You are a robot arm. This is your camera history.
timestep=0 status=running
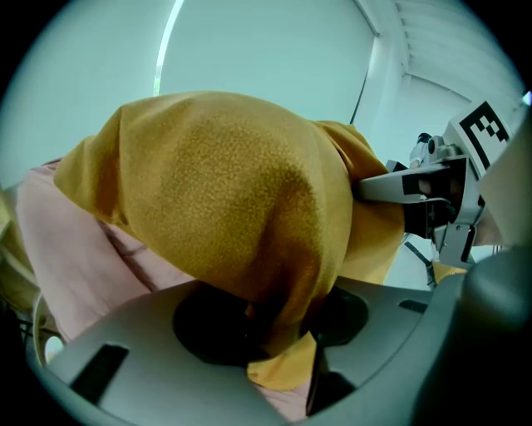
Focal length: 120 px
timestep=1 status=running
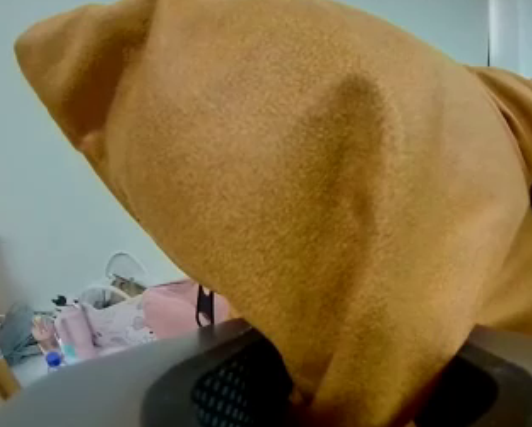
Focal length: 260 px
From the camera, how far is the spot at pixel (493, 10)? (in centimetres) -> approximately 102.3 cm
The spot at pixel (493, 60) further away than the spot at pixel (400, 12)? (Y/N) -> Y
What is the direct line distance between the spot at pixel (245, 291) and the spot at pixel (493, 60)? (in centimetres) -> approximately 217.8 cm
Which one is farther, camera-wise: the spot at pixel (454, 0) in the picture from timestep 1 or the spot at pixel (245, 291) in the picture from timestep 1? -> the spot at pixel (454, 0) in the picture from timestep 1
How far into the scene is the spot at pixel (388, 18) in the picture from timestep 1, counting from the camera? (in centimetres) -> approximately 92.2 cm
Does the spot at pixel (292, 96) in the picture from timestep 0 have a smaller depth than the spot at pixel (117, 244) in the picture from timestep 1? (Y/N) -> Y
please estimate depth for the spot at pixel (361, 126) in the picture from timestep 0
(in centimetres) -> approximately 108.1 cm
